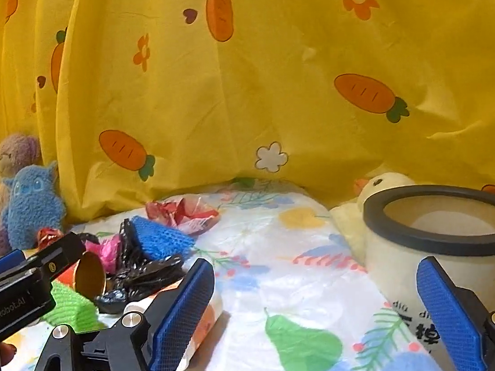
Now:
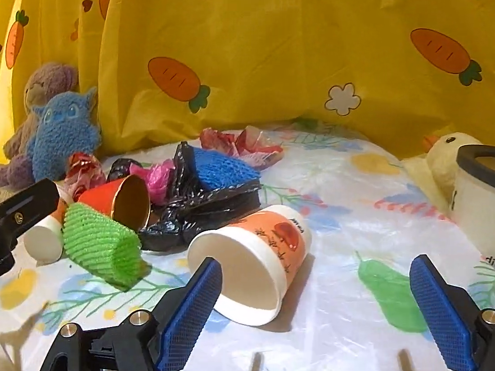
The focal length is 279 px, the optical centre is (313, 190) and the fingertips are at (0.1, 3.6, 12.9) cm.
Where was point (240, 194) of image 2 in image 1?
[167, 266]
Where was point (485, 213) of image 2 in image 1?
[385, 263]
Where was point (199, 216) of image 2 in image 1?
[140, 285]
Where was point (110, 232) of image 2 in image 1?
[72, 302]
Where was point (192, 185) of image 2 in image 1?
[135, 257]
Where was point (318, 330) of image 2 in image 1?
out of view
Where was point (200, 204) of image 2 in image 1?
[138, 276]
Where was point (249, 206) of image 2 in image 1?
[177, 275]
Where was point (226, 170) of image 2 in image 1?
[165, 240]
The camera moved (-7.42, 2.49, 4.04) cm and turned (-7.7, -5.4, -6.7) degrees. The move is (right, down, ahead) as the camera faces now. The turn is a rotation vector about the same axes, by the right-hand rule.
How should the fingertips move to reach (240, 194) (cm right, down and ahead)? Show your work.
Same point in image 1: (167, 266)
Lens distortion: too large to triangulate
Depth by eye ≈ 24.6 cm
Right of the camera ≈ -6.7 cm
Down from the camera ≈ 0.3 cm
From the fingertips = (right, down, depth) - fingertips = (-6.7, 0.3, 24.6) - (0.1, 3.6, 12.9) = (-6.8, -3.3, 11.7) cm
Between the fingers? no
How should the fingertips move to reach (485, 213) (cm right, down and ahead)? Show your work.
Same point in image 1: (385, 263)
Lens distortion: too large to triangulate
Depth by eye ≈ 23.1 cm
Right of the camera ≈ 16.5 cm
Down from the camera ≈ 2.2 cm
From the fingertips = (right, down, depth) - fingertips = (16.5, 2.2, 23.1) - (0.1, 3.6, 12.9) = (16.4, -1.4, 10.2) cm
Between the fingers? no
